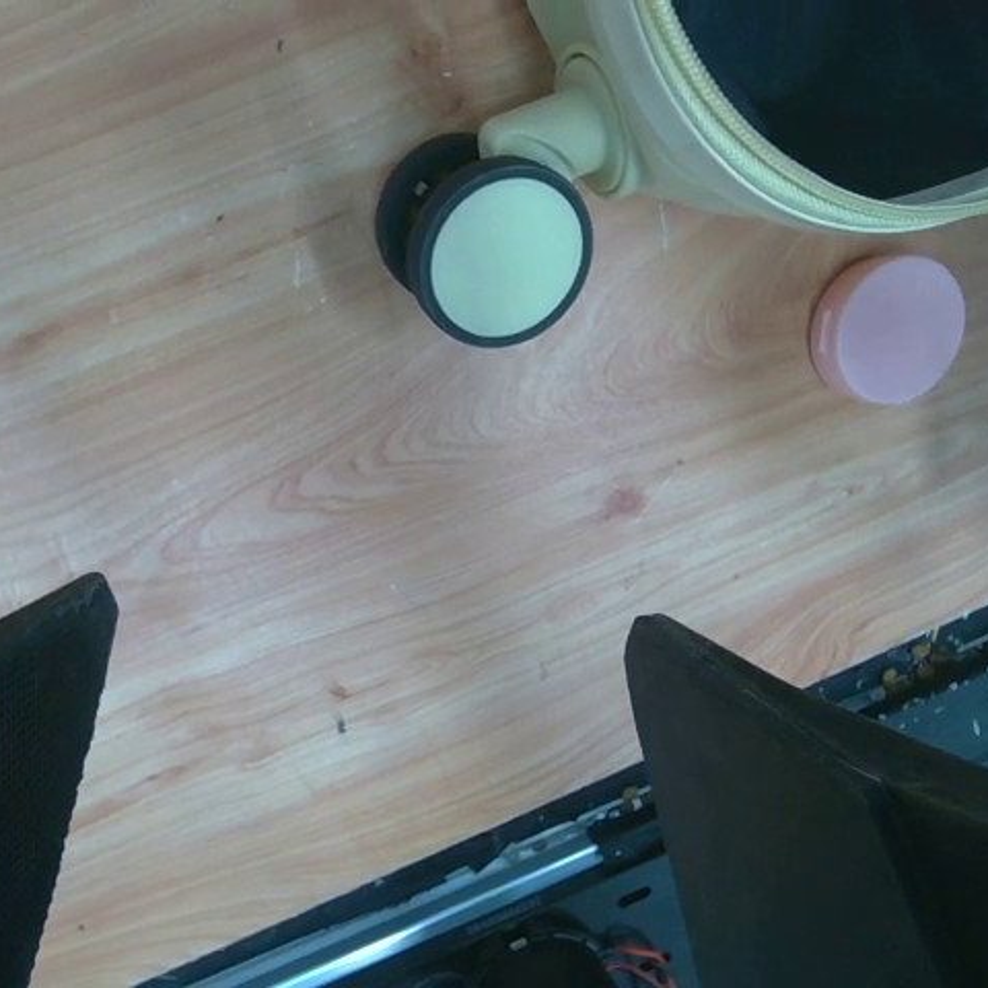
A hand reaching in from which edge of the photo is more likely to knock the pink disc seen at [892, 309], left or right?
(A) right (B) left
Answer:
(A) right
Sweeping your eyes across the image from right to left, which do you reach first, the wheel seen at [480, 217] or the pink disc seen at [892, 309]?
(A) the pink disc (B) the wheel
Answer:
(A) the pink disc
